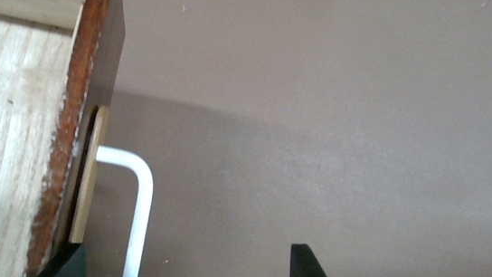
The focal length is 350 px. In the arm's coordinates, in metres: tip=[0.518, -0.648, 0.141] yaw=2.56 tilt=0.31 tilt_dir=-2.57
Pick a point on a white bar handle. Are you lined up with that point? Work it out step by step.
White bar handle: pixel (134, 252)
Going straight down, the gripper lands at: (177, 233)
Gap right in the image ~ -0.025 m
Gap up in the image ~ 0.005 m (measured in the arm's xy plane; from this camera angle, the point appears below the landing spot)
Image right, in the arm's axes = (cos(yaw), sin(yaw)) = (cos(2.56), sin(2.56)) = (-0.836, 0.549)
Image up, in the arm's axes = (-sin(yaw), cos(yaw)) = (-0.549, -0.836)
Move = gap right * image right + gap up * image up = -0.025 * (-0.836, 0.549) + 0.005 * (-0.549, -0.836) = (0.018, -0.018) m
New position = tip + move = (0.518, -0.648) + (0.018, -0.018) = (0.536, -0.666) m
Length of the move = sqrt(0.018**2 + (-0.018)**2) = 0.025 m
Lined up (within 0.02 m)? 0.025 >= 0.02, so no
